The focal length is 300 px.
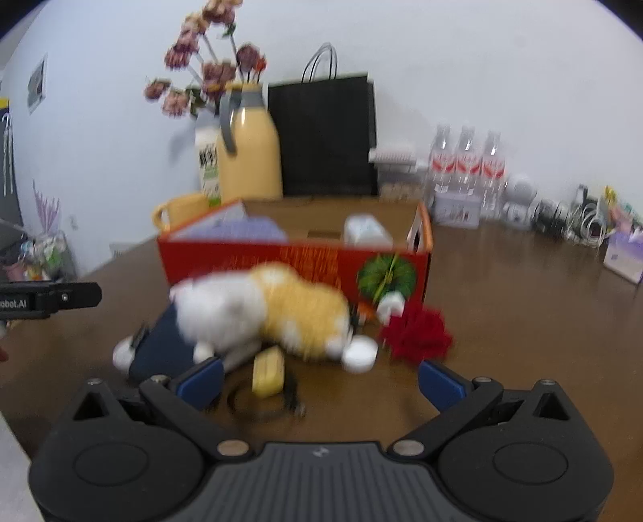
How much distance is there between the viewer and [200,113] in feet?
2.43

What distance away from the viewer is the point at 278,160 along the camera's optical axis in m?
0.60

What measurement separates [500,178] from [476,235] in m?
0.19

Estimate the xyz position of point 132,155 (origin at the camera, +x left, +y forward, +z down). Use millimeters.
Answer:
(746, 923, -530)

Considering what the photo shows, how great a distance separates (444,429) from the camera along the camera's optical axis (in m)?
0.06

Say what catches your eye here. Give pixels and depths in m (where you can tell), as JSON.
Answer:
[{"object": "red cardboard box", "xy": [289, 261]}, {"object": "yellow block", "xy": [268, 372], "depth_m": 0.210}, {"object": "white-and-orange plush toy", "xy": [277, 313], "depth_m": 0.223}, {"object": "black cable", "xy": [261, 402]}, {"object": "red flower", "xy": [418, 329], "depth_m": 0.228}]

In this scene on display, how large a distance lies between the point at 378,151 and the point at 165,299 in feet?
1.57

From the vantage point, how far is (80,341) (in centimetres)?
26.5

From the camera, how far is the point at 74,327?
28.9 cm

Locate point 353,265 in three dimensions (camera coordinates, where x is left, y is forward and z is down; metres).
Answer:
(-0.030, 0.287, -0.024)

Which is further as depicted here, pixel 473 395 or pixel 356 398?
pixel 356 398

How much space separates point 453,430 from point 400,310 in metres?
0.22

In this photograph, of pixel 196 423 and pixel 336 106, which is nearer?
pixel 196 423

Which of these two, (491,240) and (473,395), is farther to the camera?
(491,240)

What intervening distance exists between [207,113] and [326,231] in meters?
0.60

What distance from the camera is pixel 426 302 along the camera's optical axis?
320 mm

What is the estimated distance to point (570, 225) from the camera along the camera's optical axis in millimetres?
527

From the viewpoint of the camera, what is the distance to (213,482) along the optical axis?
1.72 inches
